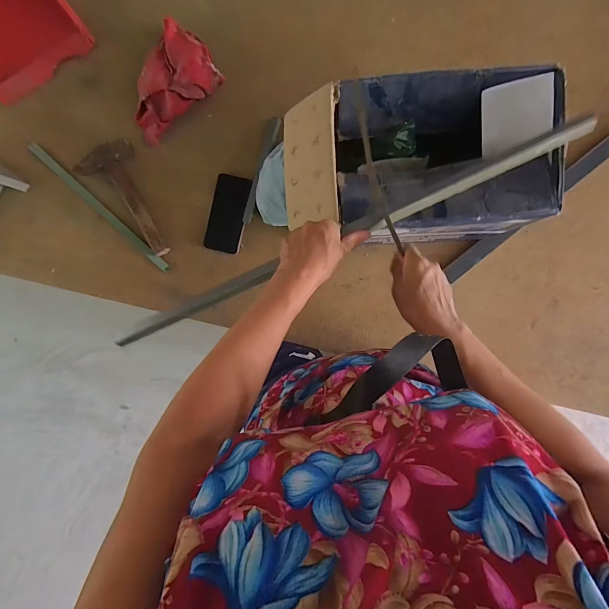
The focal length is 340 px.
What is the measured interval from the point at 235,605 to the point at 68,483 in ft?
5.32

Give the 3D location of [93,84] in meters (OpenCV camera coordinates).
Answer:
(-0.430, -0.449, 0.706)

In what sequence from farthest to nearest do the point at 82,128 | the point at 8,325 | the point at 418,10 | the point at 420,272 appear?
the point at 8,325 > the point at 82,128 > the point at 418,10 > the point at 420,272

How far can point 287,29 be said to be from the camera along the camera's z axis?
2.181 ft

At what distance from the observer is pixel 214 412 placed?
32.2 centimetres

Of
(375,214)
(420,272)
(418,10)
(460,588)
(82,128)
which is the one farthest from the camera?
(82,128)

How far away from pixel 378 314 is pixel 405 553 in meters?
0.56

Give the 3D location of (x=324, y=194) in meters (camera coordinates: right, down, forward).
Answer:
(0.030, -0.156, 0.480)

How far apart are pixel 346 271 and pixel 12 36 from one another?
807mm

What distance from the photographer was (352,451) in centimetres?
24.5

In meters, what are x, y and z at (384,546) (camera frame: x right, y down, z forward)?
(0.041, 0.123, 0.173)

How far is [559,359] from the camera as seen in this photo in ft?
2.25

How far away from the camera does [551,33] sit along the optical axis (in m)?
0.65

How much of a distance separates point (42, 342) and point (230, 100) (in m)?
1.18

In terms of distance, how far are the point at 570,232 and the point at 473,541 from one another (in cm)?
70.2

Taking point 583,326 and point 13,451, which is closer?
point 583,326

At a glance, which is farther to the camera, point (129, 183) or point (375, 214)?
point (129, 183)

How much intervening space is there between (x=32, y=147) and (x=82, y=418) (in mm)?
1009

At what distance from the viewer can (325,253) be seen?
0.42 metres

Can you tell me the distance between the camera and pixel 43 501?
1.39 m

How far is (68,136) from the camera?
28.11 inches

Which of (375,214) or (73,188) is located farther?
(73,188)

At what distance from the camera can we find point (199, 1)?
2.187 ft
